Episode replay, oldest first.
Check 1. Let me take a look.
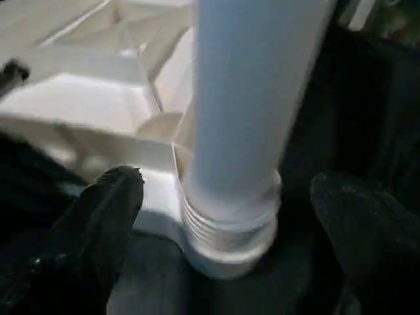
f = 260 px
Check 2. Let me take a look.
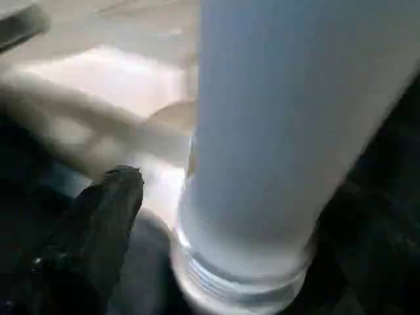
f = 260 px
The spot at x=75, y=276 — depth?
0.055 metres

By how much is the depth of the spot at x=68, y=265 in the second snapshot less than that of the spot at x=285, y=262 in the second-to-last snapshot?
0.087 metres

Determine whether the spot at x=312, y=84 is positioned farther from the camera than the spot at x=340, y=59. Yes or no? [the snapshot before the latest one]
no

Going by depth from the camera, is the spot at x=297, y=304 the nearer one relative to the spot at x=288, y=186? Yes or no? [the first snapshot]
yes

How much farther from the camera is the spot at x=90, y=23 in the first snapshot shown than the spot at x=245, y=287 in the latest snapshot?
0.231 metres

